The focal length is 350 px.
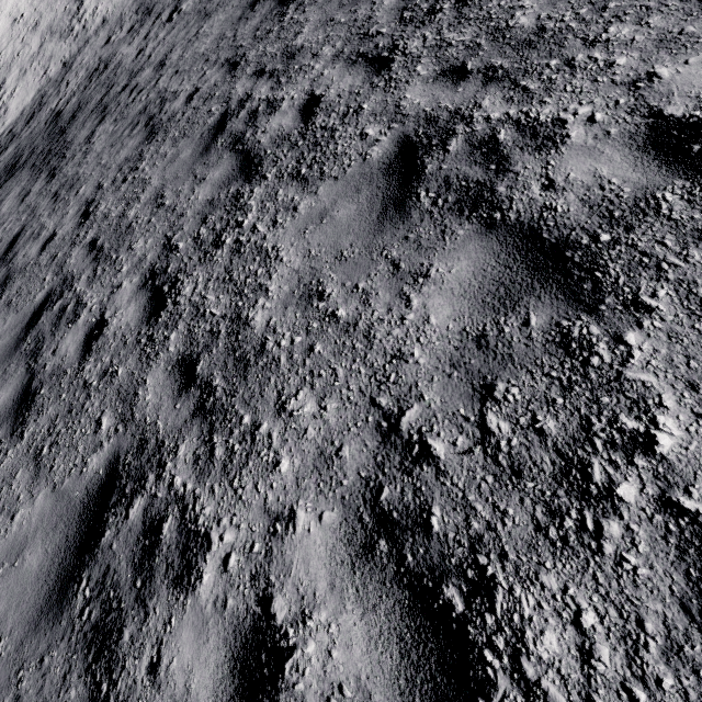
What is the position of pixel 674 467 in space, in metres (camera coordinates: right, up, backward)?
(1.46, -0.53, -1.59)

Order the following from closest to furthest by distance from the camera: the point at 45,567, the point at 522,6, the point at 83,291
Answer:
1. the point at 45,567
2. the point at 522,6
3. the point at 83,291

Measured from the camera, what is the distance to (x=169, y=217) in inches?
197

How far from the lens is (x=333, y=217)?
3447 mm

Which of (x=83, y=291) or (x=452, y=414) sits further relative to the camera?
(x=83, y=291)

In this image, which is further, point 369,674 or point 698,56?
point 698,56

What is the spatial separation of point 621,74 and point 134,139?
28.2 feet

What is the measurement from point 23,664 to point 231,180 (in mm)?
5115

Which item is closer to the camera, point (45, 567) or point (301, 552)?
point (301, 552)

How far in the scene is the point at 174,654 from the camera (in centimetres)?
212

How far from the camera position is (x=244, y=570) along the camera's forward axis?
218cm

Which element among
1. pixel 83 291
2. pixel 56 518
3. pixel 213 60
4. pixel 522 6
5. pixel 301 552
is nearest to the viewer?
pixel 301 552

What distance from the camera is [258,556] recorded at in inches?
86.0

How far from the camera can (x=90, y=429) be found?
3500 millimetres

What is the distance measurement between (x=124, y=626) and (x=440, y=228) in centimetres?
362

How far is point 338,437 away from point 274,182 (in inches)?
131

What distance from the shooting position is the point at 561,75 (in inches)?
120

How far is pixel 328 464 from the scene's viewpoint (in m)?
2.28

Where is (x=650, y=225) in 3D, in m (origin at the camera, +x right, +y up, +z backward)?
(1.82, 0.76, -2.13)

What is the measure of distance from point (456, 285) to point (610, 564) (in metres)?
1.74

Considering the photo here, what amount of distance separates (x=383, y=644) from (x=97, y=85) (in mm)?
17022

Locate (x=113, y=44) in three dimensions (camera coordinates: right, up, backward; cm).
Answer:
(-942, 1217, -1393)

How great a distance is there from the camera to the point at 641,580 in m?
1.47
